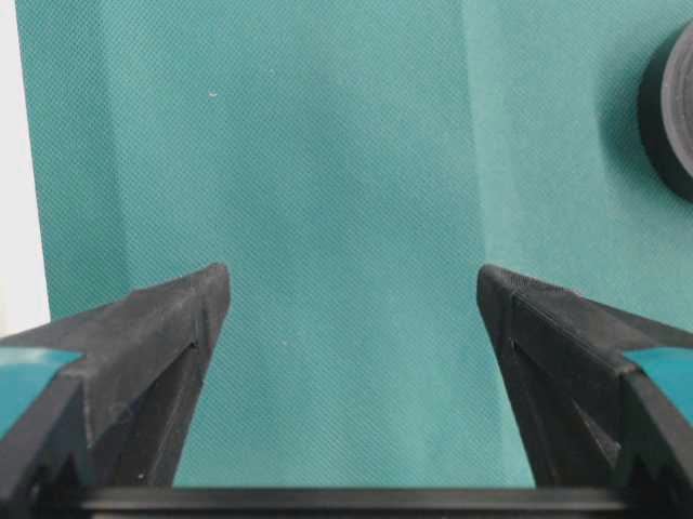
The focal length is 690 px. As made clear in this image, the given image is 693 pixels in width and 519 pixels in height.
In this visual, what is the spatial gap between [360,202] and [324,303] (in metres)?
0.036

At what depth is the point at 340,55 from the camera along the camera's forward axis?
23.1cm

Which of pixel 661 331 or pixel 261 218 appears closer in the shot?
pixel 661 331

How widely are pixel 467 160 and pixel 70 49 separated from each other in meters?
0.137

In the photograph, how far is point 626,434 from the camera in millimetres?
90

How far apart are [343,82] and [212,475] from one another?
139mm

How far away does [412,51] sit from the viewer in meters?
0.232

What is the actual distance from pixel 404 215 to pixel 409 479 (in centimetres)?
8.9

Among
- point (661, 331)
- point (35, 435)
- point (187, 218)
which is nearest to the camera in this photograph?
point (35, 435)

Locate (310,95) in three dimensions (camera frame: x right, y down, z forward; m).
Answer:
(-0.008, -0.054, 0.231)

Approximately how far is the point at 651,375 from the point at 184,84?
0.596 ft

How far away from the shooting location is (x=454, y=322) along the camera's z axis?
23.2 cm

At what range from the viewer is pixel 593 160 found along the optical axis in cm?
23.3

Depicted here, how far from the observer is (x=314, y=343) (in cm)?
23.1

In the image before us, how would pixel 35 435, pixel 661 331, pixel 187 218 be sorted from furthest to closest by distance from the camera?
pixel 187 218 > pixel 661 331 > pixel 35 435

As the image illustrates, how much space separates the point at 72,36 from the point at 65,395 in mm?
173

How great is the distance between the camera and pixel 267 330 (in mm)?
231

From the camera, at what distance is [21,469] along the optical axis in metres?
0.076

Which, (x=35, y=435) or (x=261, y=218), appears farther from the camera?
(x=261, y=218)

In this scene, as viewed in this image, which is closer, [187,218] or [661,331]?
[661,331]

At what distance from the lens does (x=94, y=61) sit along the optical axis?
0.228 meters

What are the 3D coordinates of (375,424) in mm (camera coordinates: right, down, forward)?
(13, 57, 231)

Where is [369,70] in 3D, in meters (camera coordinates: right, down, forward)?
(0.012, -0.062, 0.232)
